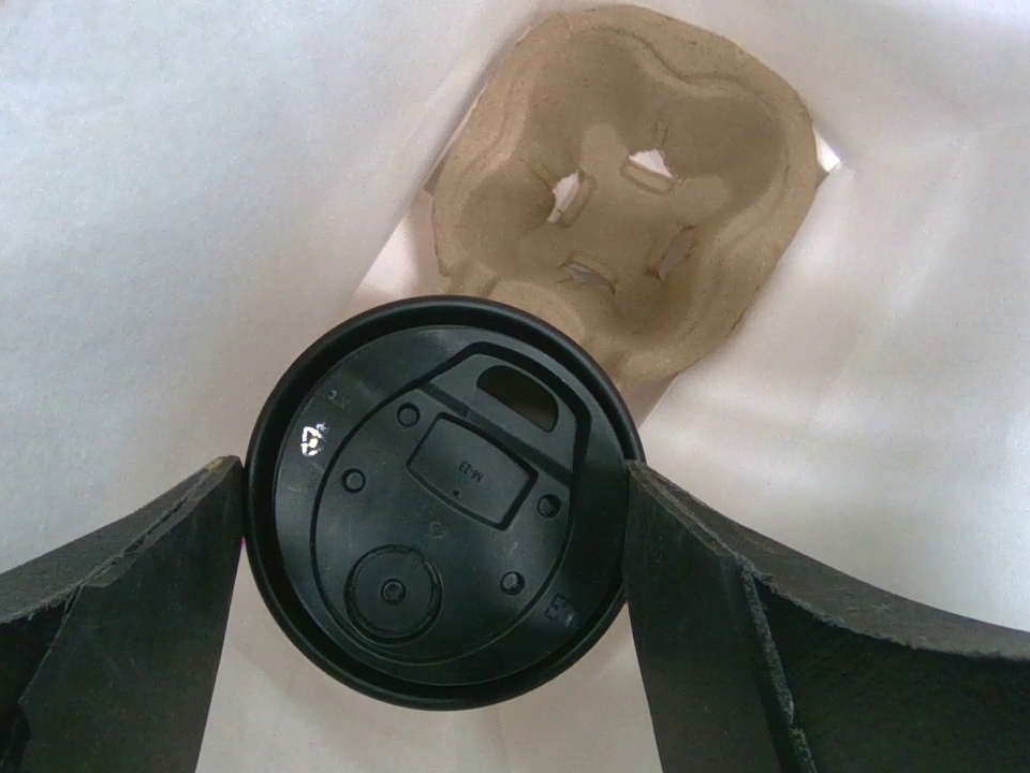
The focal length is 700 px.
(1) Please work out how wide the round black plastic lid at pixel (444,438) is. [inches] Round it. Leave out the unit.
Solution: 3
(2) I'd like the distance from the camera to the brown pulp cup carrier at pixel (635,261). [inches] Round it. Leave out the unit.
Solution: 11
